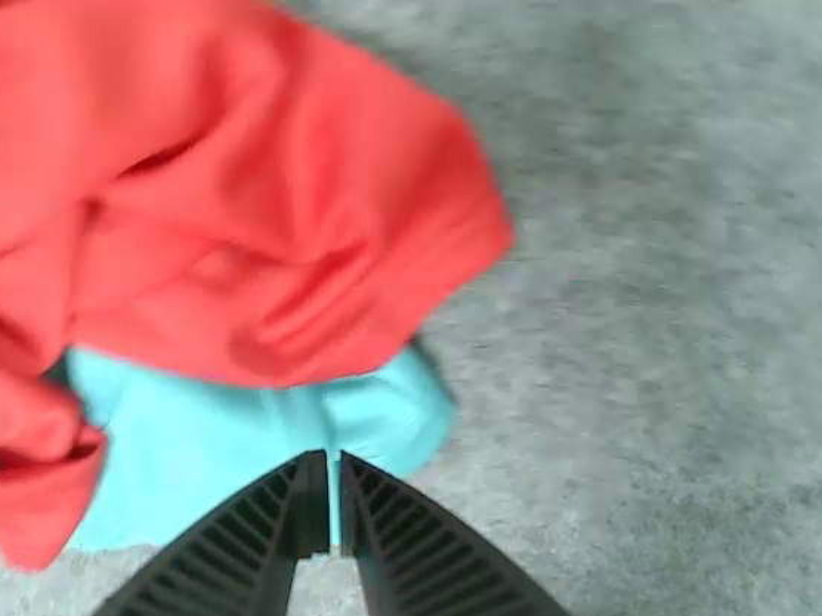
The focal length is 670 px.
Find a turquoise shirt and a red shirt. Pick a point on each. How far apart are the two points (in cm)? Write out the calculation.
Turquoise shirt: at (222, 445), depth ≈ 21.5 cm
Red shirt: at (192, 222), depth ≈ 17.3 cm
Difference in the image plane ≈ 6.4 cm
Depth difference = 21.5 - 17.3 = 4.2 cm
Total distance = √(difference in the image plane² + depth difference²) = √(6.4² + 4.2²) = 7.7 cm
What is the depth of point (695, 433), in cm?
23.9
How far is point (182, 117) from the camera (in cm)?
16.9
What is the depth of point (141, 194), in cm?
16.7
